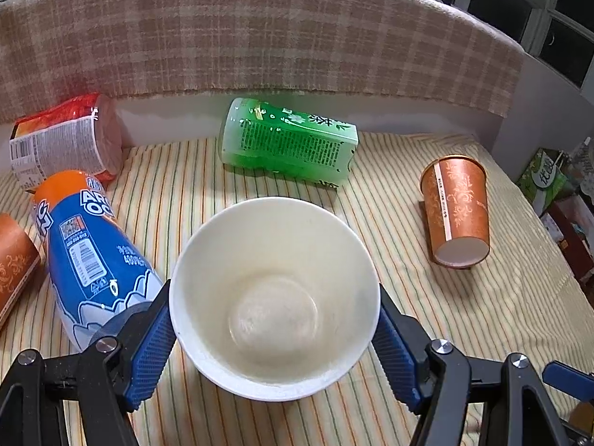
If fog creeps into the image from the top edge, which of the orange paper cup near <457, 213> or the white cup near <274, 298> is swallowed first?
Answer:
The orange paper cup
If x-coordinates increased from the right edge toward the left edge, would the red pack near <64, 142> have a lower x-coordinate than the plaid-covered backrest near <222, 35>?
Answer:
No
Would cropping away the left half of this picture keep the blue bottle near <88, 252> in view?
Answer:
No
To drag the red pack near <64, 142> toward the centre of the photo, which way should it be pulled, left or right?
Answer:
Right
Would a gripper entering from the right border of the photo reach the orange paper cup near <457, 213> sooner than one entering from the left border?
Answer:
Yes
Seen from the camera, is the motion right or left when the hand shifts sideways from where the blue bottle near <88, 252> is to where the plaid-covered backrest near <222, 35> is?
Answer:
Right
